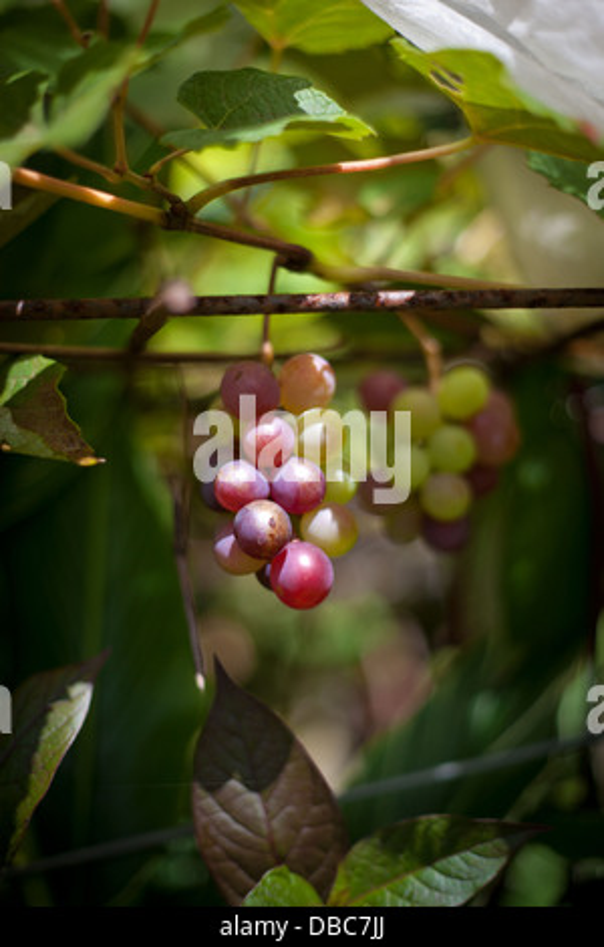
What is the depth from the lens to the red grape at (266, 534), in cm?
30.5
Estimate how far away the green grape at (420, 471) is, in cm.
44.1
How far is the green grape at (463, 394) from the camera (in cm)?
45.5
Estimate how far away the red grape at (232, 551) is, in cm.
33.1
